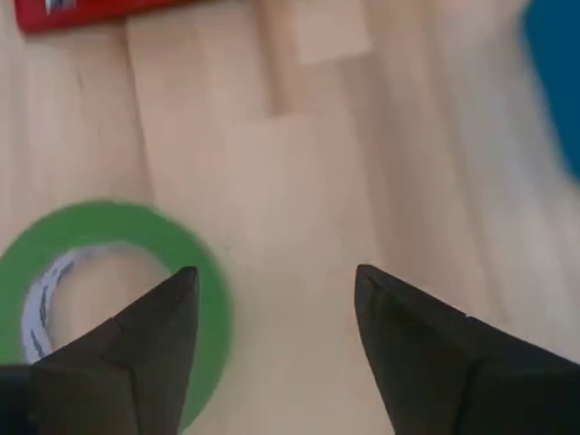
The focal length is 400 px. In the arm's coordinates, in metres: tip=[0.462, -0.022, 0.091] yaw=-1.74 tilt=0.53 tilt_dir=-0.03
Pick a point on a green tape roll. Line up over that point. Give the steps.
Green tape roll: at (95, 223)
Going straight down, the gripper lands at: (279, 282)
Offset right in the picture ≈ -0.089 m
Offset up in the picture ≈ 0.028 m
Picture right, in the arm's axes = (cos(yaw), sin(yaw)) = (cos(-1.74), sin(-1.74)) = (-0.168, -0.986)
Picture up, in the arm's axes = (-sin(yaw), cos(yaw)) = (0.986, -0.168)
Move = offset right · picture right + offset up · picture up = -0.089 · (-0.168, -0.986) + 0.028 · (0.986, -0.168) = (0.043, 0.083) m
Goal = tip + move = (0.462, -0.022) + (0.043, 0.083) = (0.505, 0.061) m
Length of the move = √(0.043² + 0.083²) = 0.093 m
Lined up before moving (within 0.02 m)? 0.093 ≥ 0.02, so no
